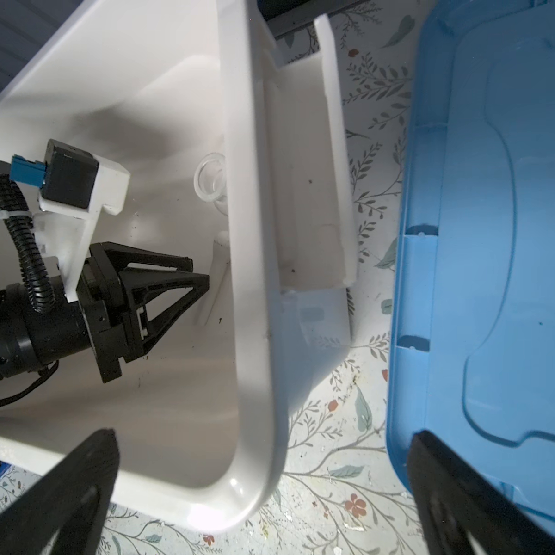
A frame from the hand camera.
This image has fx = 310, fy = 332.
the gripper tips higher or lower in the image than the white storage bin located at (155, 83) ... lower
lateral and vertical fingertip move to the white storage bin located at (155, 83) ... 72 mm to the left, 98 mm up
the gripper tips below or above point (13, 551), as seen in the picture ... above
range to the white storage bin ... 216 mm
